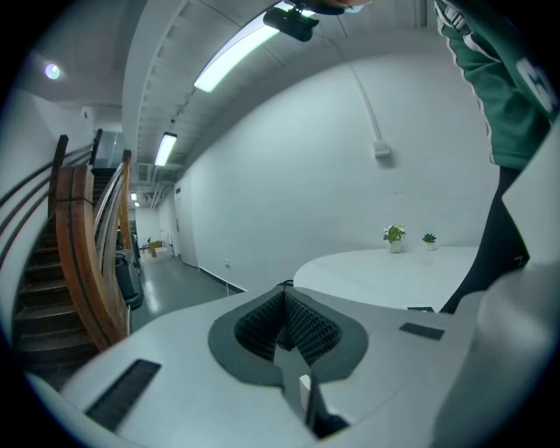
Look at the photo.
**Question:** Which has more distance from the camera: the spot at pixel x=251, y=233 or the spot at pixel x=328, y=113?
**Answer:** the spot at pixel x=251, y=233

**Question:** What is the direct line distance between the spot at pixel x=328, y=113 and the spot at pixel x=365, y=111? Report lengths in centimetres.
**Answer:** 26.1 centimetres

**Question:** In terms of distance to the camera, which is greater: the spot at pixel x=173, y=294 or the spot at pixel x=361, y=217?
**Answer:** the spot at pixel x=173, y=294

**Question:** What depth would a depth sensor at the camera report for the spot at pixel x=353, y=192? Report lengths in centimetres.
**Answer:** 76.5 centimetres

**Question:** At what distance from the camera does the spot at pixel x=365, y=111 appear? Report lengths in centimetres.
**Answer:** 63.0 centimetres

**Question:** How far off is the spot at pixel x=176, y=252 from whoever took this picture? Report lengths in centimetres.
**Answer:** 354.5 centimetres

